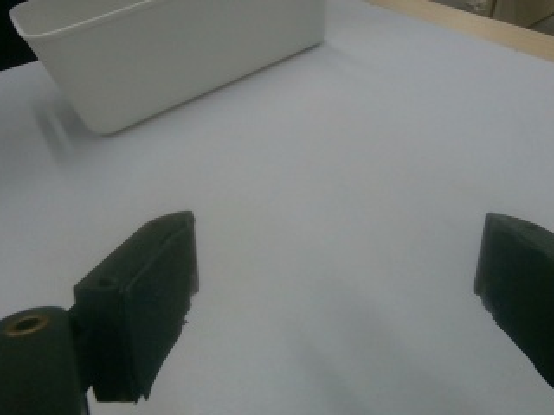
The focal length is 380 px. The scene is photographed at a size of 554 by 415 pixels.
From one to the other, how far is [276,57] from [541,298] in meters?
0.359

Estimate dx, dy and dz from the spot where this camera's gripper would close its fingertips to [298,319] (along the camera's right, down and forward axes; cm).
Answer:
(-0.5, 5.1, 8.7)

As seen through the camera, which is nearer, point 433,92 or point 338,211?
point 338,211

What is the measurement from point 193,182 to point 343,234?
122 millimetres

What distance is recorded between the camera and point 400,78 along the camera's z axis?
34.3 centimetres

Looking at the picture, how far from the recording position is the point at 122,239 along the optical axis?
25.7 centimetres

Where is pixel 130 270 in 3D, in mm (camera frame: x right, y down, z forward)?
(-27, 12, 72)

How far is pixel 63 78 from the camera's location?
299 millimetres

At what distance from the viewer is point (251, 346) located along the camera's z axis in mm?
193

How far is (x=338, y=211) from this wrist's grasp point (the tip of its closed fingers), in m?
0.136

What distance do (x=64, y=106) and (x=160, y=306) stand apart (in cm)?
38.6

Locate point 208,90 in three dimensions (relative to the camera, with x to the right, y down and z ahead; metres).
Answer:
(-0.065, -0.112, 0.365)

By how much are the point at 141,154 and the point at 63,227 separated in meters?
0.083

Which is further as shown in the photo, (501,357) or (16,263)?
(16,263)

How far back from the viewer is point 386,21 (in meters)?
0.427

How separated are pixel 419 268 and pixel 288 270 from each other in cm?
7.5

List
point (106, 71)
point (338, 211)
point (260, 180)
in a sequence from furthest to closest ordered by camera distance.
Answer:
point (106, 71)
point (260, 180)
point (338, 211)

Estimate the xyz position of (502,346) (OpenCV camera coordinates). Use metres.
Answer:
(0.109, 0.067, 0.172)

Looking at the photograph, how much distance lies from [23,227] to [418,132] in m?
0.302

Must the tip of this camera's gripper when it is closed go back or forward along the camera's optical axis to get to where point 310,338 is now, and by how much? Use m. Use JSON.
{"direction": "forward", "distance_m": 0.079}

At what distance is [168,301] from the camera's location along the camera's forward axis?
8.3 centimetres

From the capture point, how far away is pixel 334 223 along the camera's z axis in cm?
23.9

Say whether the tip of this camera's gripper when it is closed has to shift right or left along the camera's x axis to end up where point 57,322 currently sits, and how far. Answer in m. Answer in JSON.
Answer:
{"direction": "left", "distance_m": 0.053}

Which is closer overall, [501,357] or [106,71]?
[501,357]

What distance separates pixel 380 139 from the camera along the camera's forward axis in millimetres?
289

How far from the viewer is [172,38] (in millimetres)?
318

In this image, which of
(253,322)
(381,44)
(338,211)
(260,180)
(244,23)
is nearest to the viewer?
(253,322)
